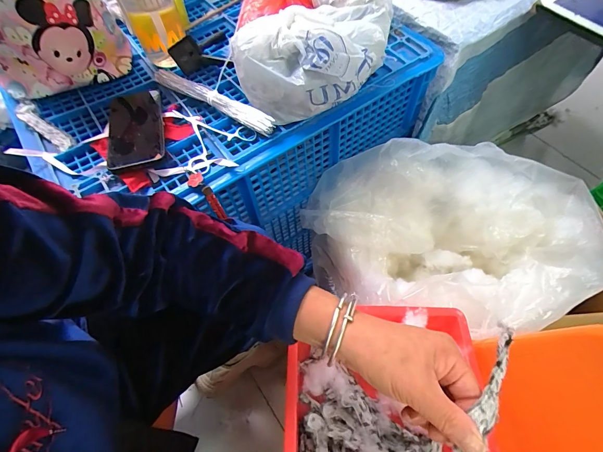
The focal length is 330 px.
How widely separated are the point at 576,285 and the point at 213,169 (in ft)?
1.768

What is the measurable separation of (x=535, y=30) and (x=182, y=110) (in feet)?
2.346

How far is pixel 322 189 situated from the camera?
1.927 feet

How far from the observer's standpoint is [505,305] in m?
0.492

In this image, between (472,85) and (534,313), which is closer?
(534,313)

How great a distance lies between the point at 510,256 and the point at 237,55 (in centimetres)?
57.9

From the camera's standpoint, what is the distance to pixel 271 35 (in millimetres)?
437

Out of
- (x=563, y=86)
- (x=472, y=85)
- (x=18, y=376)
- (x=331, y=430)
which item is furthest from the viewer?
(x=563, y=86)

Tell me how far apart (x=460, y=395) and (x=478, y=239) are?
415mm

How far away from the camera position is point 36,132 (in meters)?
0.490

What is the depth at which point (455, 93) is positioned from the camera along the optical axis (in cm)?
64.9

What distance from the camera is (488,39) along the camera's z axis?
0.587 metres

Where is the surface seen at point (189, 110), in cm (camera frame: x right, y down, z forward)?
(-18.2, -18.7, 52.8)

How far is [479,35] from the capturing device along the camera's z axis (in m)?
0.578

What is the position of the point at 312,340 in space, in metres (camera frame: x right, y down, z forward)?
(0.010, 0.105, 0.299)

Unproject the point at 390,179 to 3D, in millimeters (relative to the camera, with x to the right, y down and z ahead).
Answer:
(145, -76, 530)

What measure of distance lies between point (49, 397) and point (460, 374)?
31.9 centimetres

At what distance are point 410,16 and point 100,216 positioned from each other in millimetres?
659

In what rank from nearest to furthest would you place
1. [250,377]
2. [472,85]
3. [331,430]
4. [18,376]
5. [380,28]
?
[18,376] → [331,430] → [380,28] → [472,85] → [250,377]

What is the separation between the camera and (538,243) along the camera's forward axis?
0.586 meters

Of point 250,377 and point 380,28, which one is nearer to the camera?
point 380,28

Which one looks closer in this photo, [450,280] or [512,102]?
[450,280]

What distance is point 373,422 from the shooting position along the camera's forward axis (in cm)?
43.9
